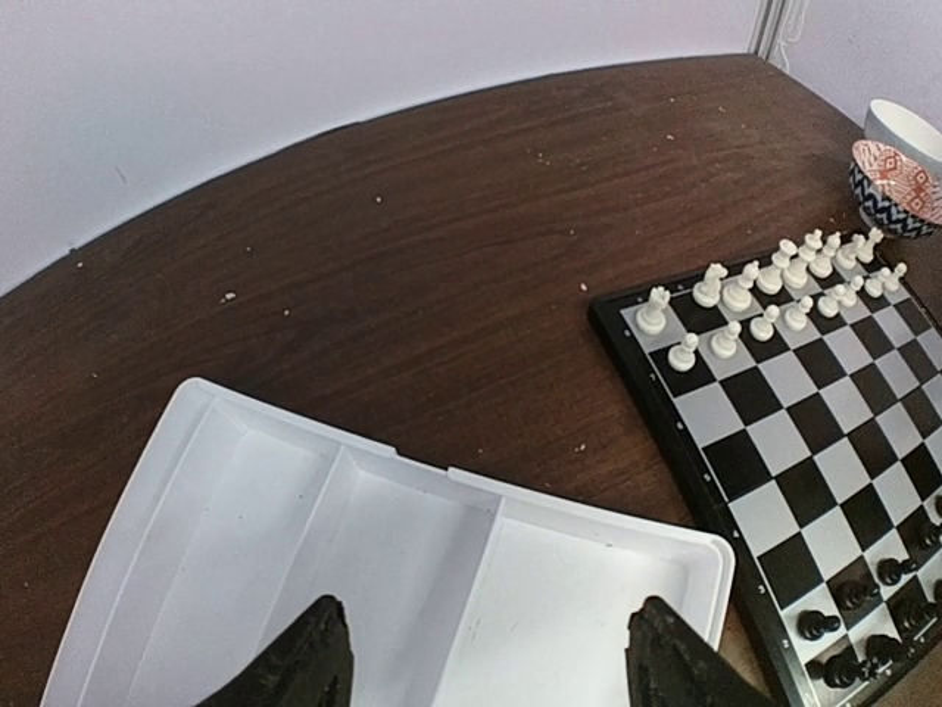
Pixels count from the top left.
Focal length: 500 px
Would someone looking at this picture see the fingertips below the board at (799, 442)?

Yes.

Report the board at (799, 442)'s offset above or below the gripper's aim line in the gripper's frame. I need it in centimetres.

For the arm to point straight at the board at (799, 442), its up/down shift in the gripper's own frame is 5.0 cm down.

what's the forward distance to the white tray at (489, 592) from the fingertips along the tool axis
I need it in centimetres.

I'd say 9.4 cm.

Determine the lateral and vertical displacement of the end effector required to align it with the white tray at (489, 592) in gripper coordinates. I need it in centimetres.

The gripper should go 0.1 cm right and 10.2 cm down.

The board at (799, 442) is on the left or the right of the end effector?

Confirmed: right.

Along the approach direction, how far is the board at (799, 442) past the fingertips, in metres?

Around 0.139 m to go.

